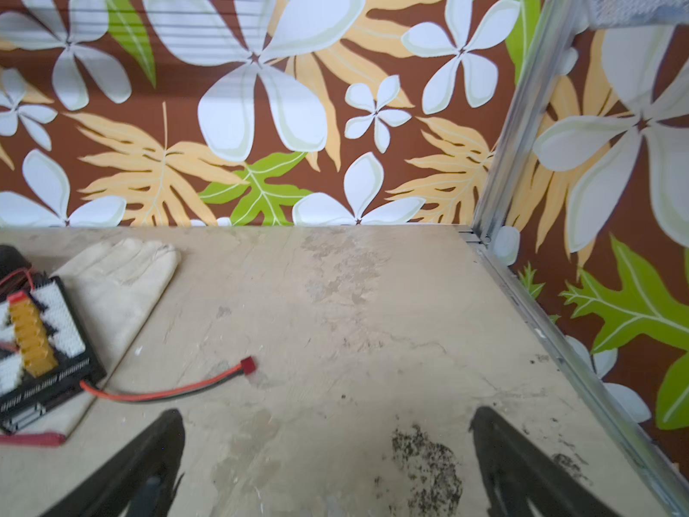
Q1. Range to the spot at (565, 159), in centimetres?
A1. 38.9

Q2. how far apart the spot at (565, 159) and the spot at (355, 144)
Use centimetres.
A2. 27.5

Q3. Looking at this photo, what's the depth of the spot at (355, 144), in centimetres?
A3. 44.9

